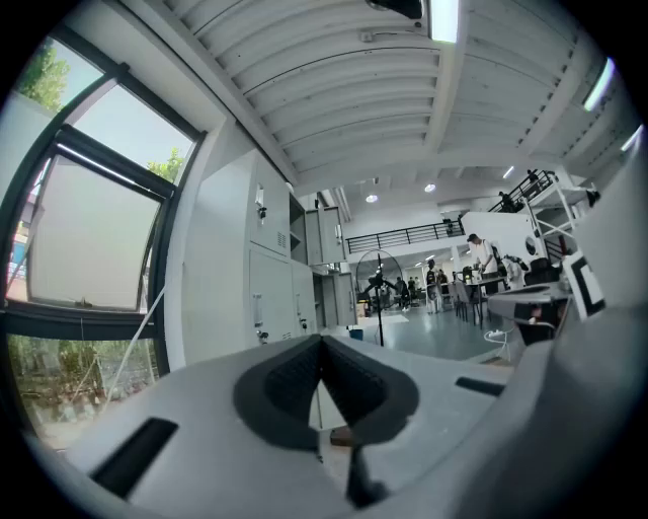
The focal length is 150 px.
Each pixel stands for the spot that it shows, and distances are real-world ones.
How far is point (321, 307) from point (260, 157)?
111.1 centimetres

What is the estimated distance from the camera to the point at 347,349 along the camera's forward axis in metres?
0.084

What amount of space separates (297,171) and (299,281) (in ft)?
5.900

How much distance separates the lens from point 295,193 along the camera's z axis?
2069 millimetres

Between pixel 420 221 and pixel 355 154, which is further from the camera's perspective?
pixel 420 221

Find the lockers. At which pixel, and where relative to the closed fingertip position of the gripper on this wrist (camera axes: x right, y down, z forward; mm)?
[271,276], offset (-209, 13, 474)

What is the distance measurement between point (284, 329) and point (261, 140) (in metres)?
1.674

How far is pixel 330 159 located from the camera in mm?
1824

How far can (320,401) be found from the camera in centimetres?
55.7

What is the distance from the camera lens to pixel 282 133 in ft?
4.492

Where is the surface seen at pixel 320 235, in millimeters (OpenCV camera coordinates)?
(-15, -163, 1032)

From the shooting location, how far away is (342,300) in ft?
3.813

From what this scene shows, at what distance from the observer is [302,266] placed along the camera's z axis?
0.881 metres

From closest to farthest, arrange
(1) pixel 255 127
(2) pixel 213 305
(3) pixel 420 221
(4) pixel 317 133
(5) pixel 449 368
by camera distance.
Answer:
(5) pixel 449 368 → (2) pixel 213 305 → (1) pixel 255 127 → (4) pixel 317 133 → (3) pixel 420 221

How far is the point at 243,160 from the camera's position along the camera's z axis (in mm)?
577

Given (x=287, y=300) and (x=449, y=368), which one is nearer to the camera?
(x=449, y=368)

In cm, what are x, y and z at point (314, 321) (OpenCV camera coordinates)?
(-5.1, 38.8, 90.8)

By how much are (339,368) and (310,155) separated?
7.122 feet
